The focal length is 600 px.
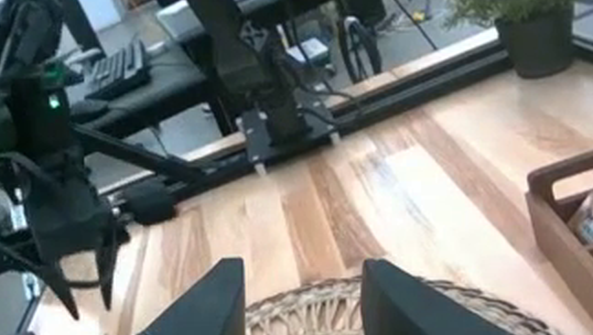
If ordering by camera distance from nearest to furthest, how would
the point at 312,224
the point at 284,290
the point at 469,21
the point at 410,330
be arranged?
the point at 410,330
the point at 284,290
the point at 312,224
the point at 469,21

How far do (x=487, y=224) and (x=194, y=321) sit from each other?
1.589ft

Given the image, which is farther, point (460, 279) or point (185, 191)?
point (185, 191)

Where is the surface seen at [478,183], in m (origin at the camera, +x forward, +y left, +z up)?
(0.589, -0.173, -0.016)

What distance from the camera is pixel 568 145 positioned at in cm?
59.3

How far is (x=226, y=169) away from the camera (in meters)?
0.803

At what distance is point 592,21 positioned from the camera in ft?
10.021

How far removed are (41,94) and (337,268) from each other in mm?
295

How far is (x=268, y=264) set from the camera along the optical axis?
0.593 meters

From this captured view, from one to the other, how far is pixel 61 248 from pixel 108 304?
0.106 meters

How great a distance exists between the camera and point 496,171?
599mm

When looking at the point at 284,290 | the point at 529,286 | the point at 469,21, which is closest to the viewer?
the point at 529,286

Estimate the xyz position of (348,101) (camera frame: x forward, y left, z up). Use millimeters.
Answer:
(861, -72, 93)

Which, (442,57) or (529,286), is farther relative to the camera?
(442,57)

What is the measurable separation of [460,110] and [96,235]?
0.480 metres

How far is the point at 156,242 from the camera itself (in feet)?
2.384

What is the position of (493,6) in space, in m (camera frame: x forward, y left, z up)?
(0.672, -0.213, 0.175)

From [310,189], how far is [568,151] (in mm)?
273

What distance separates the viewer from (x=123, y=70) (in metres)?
1.300

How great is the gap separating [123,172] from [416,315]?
86.1 centimetres

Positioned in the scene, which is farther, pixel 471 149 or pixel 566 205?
pixel 471 149

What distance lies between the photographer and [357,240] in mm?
575

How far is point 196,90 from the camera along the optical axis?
3.764 ft
